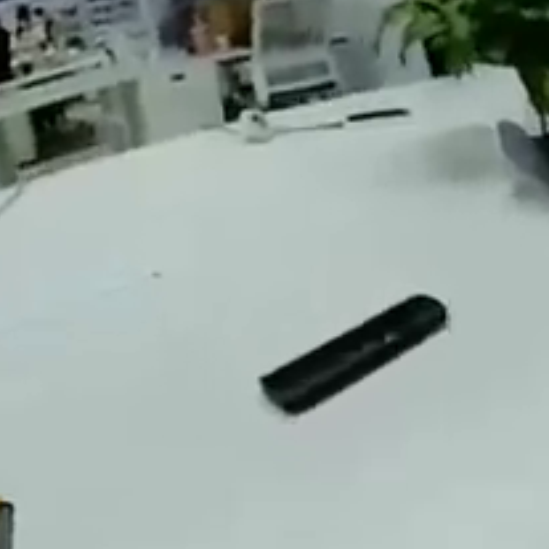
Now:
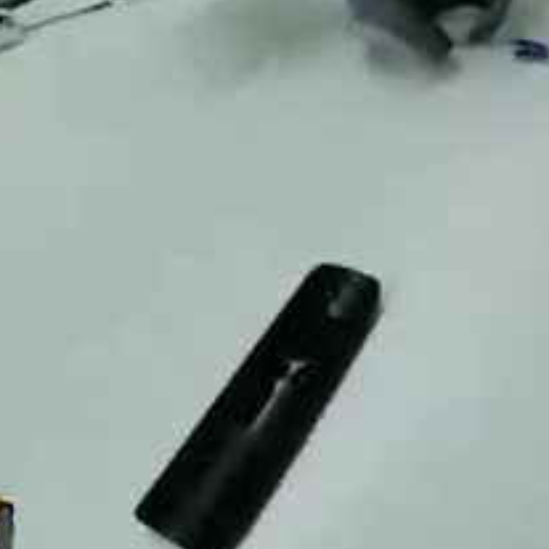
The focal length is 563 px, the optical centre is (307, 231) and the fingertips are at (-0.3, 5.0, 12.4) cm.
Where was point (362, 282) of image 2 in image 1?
[439, 310]
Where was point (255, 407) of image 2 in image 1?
[356, 347]
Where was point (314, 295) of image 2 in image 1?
[411, 309]
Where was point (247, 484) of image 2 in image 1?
[333, 381]
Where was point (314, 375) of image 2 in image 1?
[395, 344]
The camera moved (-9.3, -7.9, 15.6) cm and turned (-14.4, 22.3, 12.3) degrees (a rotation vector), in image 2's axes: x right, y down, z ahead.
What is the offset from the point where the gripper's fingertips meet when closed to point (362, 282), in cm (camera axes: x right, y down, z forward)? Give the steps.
In image 1: (439, 310)
Lens distortion: small
With the camera's turn undone = (439, 310) rotated by (14.4, -22.3, -12.3) degrees = (216, 161)
Shift in x = 216 − 362 = -146 px
Pixels from centre = 216 − 307 = -91 px
Depth = (focal length × move right − pixels from centre × move ahead) ÷ shift = (563 × (-9.3) − (-91) × 15.6) ÷ (-146) = (-5235.9 − (-1419.6)) ÷ (-146) = -3816.3 ÷ (-146) = 26.1 cm
Right of the camera = (x − centre x) × depth ÷ focal length = (362 − 307) × 26.1 ÷ 563 = 2.5 cm
Down from the camera = (y − centre y) × depth ÷ focal length = (282 − 231) × 26.1 ÷ 563 = 2.4 cm
Offset = (right, down, depth) − fingertips = (2.5, 2.4, 26.1) − (-0.3, 5.0, 12.4) = (2.8, -2.6, 13.7) cm
Would closing now pinch that exact spot? no
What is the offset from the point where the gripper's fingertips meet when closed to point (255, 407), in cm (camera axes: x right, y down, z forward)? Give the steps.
In image 1: (356, 347)
Lens distortion: small
With the camera's turn undone = (356, 347) rotated by (14.4, -22.3, -12.3) degrees = (142, 216)
Shift in y = 216 − 407 = -191 px
Pixels from centre = 216 − 231 = -15 px
Depth = (focal length × move down − pixels from centre × move ahead) ÷ shift = (563 × (-7.9) − (-15) × 15.6) ÷ (-191) = (-4447.7 − (-234)) ÷ (-191) = -4213.7 ÷ (-191) = 22.1 cm
Right of the camera ≈ -2.1 cm
Down from the camera ≈ 7.2 cm
Offset = (right, down, depth) − fingertips = (-2.1, 7.2, 22.1) − (-0.3, 5.0, 12.4) = (-1.8, 2.2, 9.7) cm
Would closing now pinch that exact spot? no
